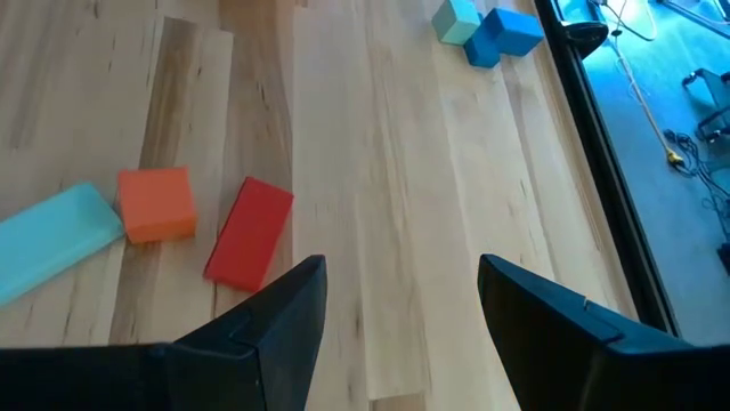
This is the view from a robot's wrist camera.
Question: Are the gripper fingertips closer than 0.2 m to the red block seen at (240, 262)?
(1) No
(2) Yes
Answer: 2

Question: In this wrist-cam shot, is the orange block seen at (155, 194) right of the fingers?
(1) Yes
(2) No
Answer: 2

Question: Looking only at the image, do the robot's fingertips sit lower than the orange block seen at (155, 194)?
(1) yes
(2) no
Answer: 1

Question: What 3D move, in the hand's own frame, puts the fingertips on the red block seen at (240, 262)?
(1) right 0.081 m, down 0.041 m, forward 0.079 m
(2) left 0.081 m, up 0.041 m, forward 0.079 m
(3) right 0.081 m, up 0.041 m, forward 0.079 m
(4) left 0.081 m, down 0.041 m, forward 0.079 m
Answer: 4

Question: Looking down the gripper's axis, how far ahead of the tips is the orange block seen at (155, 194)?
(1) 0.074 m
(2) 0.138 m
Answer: 1

